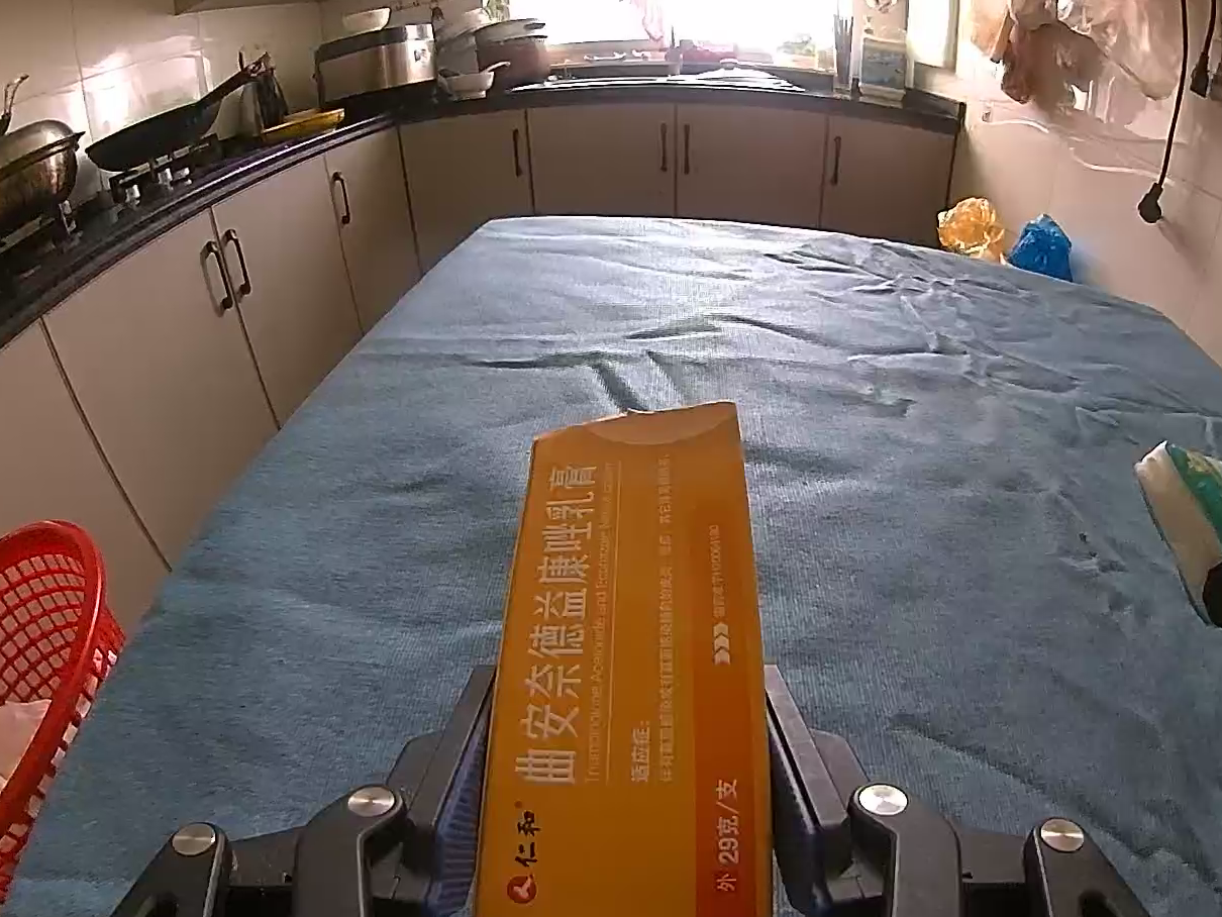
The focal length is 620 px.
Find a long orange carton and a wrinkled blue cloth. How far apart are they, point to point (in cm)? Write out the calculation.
Long orange carton: at (628, 785), depth ≈ 8.2 cm
Wrinkled blue cloth: at (976, 607), depth ≈ 18.9 cm
Gap in the image plane ≈ 12.0 cm
Depth gap = 18.9 - 8.2 = 10.7 cm
Straight-line distance = √(gap in the image plane² + depth gap²) = √(12.0² + 10.7²) = 16.1 cm
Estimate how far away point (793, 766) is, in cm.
8.1
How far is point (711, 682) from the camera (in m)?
0.090
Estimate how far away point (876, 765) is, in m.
0.151
